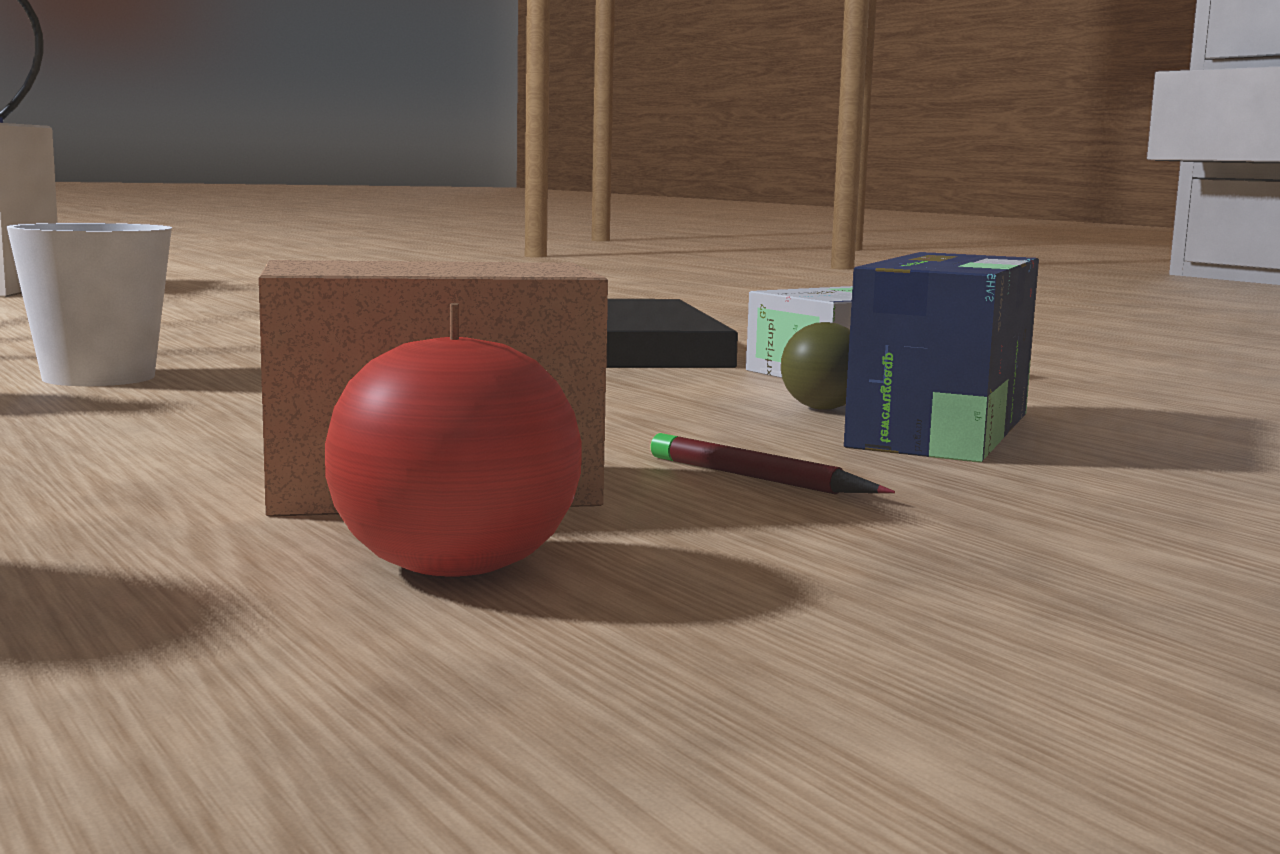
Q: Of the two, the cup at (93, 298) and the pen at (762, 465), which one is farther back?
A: cup
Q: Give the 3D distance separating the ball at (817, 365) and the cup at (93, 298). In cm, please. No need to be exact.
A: 36
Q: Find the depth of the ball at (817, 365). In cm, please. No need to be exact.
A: 65
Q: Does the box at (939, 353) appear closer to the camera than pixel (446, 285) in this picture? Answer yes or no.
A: no
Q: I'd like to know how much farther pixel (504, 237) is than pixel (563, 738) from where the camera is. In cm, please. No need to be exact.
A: 179
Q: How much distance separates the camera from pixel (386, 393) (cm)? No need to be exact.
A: 36
